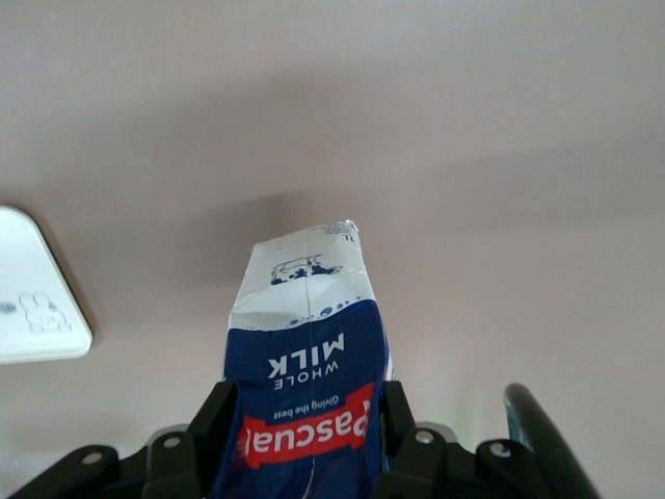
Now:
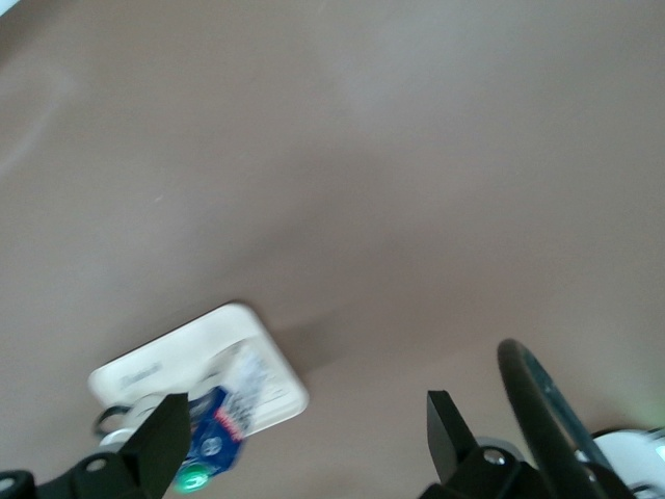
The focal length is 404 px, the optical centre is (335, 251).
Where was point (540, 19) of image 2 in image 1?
out of view
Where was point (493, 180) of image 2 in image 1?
[369, 173]
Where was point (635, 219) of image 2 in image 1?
[502, 271]
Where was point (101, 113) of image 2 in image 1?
out of view
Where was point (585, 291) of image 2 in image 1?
[427, 325]
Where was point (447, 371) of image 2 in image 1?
hidden
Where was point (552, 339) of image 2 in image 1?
hidden
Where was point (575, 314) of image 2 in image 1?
[409, 343]
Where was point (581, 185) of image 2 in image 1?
[462, 216]
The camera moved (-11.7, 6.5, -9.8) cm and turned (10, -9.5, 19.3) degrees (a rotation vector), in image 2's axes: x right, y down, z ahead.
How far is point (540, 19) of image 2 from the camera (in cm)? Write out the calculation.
In image 1: out of view, so can't triangulate
Depth ≈ 46.1 cm
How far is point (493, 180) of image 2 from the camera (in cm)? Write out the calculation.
In image 1: (369, 173)
Lens distortion: small
Corrected for the turn = (369, 173) rotated by (-10, 9.5, -19.3) degrees = (419, 224)
Shift in x = 419 - 493 = -74 px
Pixels from centre = 419 - 335 = 84 px
Depth = (focal length · move right - pixels from centre · move ahead) / shift = (404 · (-11.7) - 84 · (-9.8)) / (-74) = (-4726.8 - (-823.2)) / (-74) = -3903.6 / (-74) = 52.8 cm
